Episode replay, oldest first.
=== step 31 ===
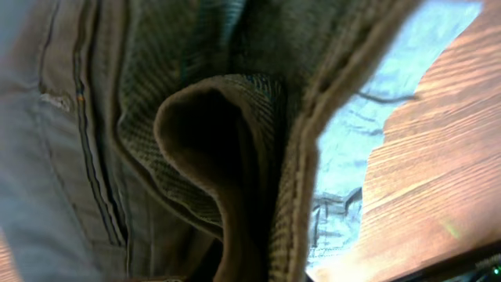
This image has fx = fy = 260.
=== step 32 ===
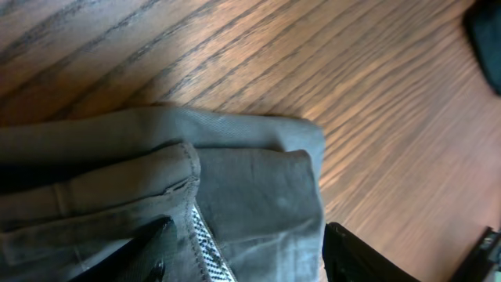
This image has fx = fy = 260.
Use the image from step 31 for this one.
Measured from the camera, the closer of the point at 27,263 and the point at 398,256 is the point at 27,263.
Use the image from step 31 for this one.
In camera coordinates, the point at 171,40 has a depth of 17.7 centimetres.
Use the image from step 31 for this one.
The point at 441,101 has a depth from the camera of 25.3 centimetres.
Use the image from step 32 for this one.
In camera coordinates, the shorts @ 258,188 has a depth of 11.6 centimetres.
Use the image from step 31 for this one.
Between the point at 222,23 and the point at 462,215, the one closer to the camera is the point at 222,23.
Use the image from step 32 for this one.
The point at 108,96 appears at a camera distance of 8.4 centimetres.
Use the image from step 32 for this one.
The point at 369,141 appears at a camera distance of 16.6 centimetres.
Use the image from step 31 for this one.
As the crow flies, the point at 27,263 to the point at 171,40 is 25.4 centimetres.
